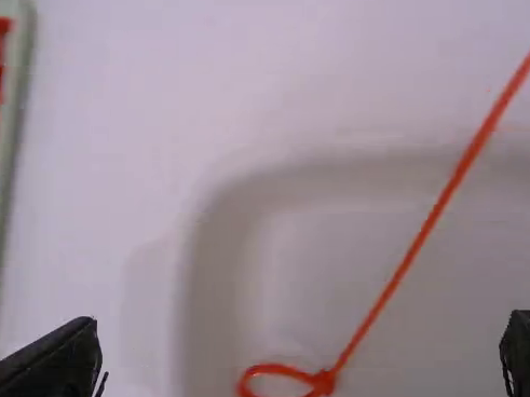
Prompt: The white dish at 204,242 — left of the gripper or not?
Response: Yes.

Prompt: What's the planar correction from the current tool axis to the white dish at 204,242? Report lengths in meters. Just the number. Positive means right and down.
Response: -0.043, 0.030

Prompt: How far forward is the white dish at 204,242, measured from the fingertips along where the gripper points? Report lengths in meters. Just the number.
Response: 0.082

